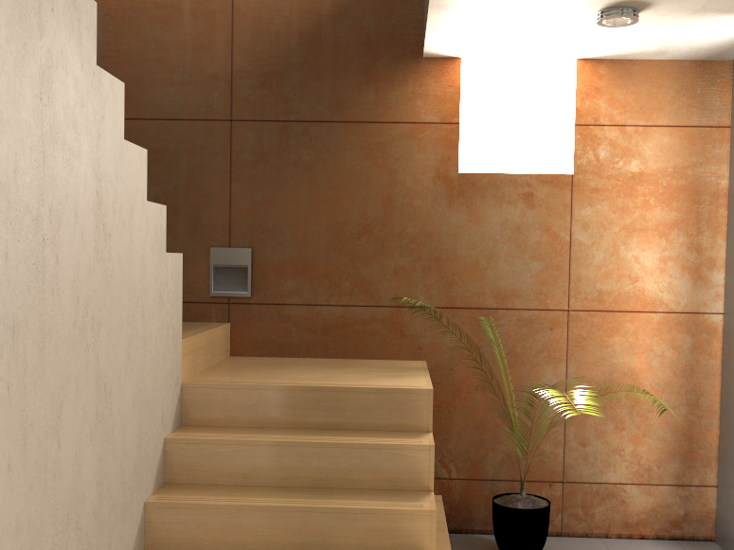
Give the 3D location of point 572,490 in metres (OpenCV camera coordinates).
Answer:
(1.09, 1.15, 4.44)

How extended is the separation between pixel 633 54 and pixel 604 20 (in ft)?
2.60

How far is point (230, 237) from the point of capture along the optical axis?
4.49m

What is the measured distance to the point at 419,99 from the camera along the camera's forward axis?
444 cm

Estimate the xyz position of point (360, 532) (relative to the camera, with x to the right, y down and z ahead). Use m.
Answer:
(-0.02, 0.92, 2.98)

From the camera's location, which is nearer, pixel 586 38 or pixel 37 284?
pixel 37 284

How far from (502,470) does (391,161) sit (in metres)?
1.74

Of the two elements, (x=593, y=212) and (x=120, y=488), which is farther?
(x=593, y=212)

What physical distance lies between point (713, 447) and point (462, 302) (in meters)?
1.53

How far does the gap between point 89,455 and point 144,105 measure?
99.2 inches

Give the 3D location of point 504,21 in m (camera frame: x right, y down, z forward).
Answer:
(0.61, -1.13, 3.76)

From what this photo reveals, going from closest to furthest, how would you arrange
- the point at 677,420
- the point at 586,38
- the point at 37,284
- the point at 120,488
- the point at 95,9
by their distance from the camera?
the point at 37,284
the point at 95,9
the point at 120,488
the point at 586,38
the point at 677,420

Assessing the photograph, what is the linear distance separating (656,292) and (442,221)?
3.89 ft

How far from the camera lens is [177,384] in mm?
3437

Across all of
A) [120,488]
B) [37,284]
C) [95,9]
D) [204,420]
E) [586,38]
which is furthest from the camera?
[586,38]

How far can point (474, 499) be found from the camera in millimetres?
4457

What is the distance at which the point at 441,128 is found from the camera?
14.6 feet

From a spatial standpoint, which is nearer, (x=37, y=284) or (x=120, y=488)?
(x=37, y=284)

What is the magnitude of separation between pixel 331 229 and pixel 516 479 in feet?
5.44

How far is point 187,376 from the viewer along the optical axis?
11.8 ft

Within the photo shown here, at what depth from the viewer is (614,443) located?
174 inches

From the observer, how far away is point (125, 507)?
2794 millimetres

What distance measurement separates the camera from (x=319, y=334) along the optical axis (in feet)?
14.7
